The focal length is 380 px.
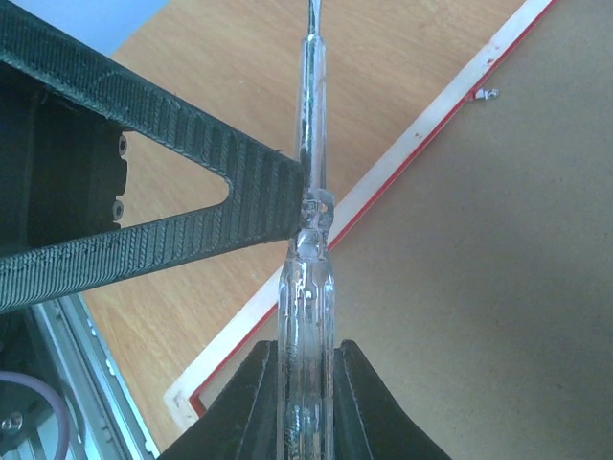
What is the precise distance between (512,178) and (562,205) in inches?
1.23

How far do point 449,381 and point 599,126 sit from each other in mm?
180

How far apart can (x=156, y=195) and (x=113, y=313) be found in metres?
0.11

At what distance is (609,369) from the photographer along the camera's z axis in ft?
0.59

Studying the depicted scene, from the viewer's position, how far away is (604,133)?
0.740 feet

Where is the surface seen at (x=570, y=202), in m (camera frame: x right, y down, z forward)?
(0.155, -0.014, 0.216)

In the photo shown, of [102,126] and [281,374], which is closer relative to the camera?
[281,374]

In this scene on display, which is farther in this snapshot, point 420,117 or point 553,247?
point 420,117

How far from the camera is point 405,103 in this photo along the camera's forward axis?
29.3 cm

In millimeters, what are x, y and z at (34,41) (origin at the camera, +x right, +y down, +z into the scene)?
(-47, -33, 66)

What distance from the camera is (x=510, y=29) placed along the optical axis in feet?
0.90

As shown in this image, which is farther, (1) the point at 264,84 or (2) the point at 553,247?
(1) the point at 264,84

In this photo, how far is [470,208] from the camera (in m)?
0.23

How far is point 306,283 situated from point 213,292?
0.22 metres

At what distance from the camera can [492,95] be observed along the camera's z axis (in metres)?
0.26

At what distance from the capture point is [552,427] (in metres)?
0.18

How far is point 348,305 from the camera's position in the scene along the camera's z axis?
0.777 ft
